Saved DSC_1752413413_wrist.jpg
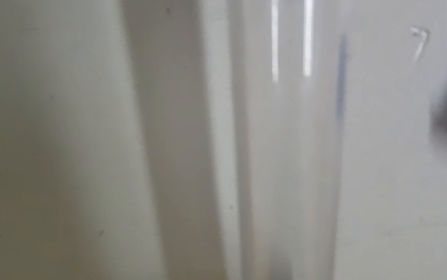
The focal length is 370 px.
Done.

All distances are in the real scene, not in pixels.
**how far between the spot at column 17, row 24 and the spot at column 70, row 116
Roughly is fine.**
24mm

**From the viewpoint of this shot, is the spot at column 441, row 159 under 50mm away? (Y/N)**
N

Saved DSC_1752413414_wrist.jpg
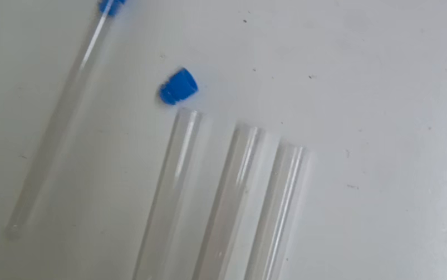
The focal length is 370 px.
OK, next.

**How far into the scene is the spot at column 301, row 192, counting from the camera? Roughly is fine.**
218mm

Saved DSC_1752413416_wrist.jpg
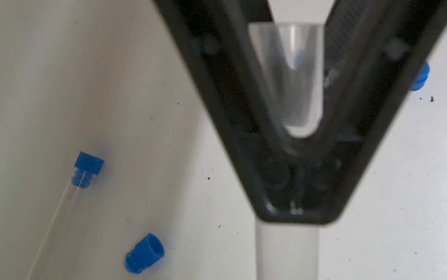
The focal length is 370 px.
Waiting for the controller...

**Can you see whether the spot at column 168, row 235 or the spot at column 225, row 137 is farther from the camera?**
The spot at column 168, row 235

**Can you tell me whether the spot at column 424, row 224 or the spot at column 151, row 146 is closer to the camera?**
The spot at column 424, row 224

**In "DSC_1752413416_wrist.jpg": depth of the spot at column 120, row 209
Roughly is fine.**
269mm

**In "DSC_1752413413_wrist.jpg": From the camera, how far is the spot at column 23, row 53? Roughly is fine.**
102mm

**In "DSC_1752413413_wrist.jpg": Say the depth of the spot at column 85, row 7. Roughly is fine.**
94mm

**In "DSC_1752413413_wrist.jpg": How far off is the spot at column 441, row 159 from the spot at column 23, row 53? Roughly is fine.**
109mm

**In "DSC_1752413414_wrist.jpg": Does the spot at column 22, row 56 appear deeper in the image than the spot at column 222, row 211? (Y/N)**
Y

